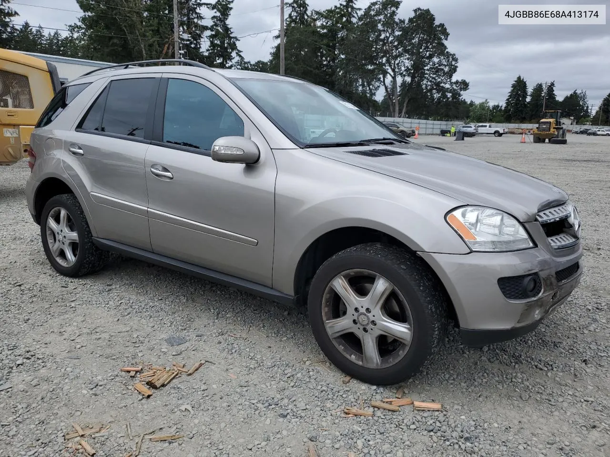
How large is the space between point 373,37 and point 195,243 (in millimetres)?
66841

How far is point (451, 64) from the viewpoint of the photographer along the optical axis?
67062mm

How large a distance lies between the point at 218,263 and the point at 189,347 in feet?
1.84

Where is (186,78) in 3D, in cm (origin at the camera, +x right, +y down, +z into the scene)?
(-84, -106, 343)

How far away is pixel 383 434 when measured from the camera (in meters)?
2.29

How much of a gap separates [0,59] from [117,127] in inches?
234

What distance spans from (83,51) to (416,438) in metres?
60.2

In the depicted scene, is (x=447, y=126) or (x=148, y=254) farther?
(x=447, y=126)

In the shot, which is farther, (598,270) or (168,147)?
(598,270)

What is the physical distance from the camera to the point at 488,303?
7.49 feet

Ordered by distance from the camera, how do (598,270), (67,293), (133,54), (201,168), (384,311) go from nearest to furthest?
(384,311)
(201,168)
(67,293)
(598,270)
(133,54)

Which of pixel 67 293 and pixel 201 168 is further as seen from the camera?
pixel 67 293

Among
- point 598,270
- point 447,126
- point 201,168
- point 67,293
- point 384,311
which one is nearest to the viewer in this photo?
point 384,311

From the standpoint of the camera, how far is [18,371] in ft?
9.03

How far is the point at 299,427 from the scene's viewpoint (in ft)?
7.66

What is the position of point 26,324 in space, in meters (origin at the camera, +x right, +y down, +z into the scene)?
(-1.92, 0.66, 3.33)

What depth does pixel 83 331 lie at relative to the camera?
10.7 ft

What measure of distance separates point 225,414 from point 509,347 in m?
1.86

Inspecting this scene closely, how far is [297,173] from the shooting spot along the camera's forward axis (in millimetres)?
2760

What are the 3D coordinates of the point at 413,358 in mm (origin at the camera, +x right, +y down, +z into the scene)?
(550, 659, 2447)

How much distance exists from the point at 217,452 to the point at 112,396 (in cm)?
74

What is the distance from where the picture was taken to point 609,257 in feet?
16.5

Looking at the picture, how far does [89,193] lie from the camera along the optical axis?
3830 millimetres
